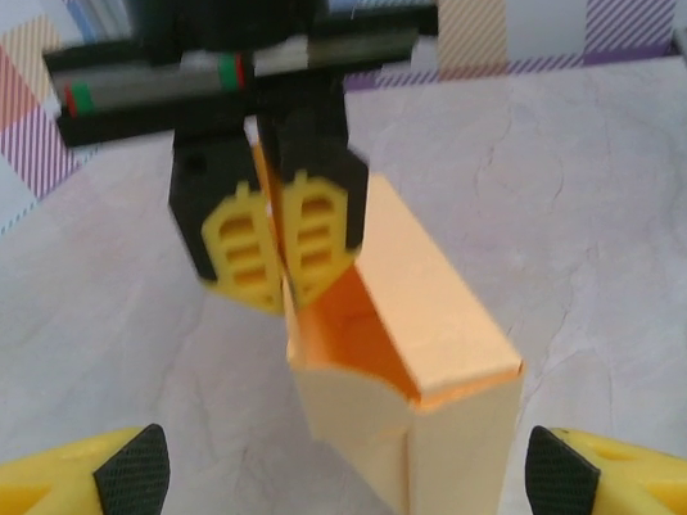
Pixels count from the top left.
How far is point (x=140, y=109) from me, looking through this camera (meters)?
Roughly 0.118 m.
How far from point (x=140, y=109) is point (x=171, y=221) (meters)?
Around 0.403 m.
Say which is nearer to the lens: point (x=313, y=90) or point (x=171, y=221).
Point (x=313, y=90) is nearer the lens.
Camera distance of point (x=86, y=78) (meters)?
0.112 m from the camera.
How distant is point (x=86, y=78) from point (x=313, y=90) (meters)?
It's about 0.052 m.
How far off is point (x=519, y=158) from whoever took this picture (meters)?
About 0.439 m from the camera.
Which is farther away in this picture, point (x=574, y=446) or point (x=645, y=410)?
Point (x=645, y=410) is the farther one.
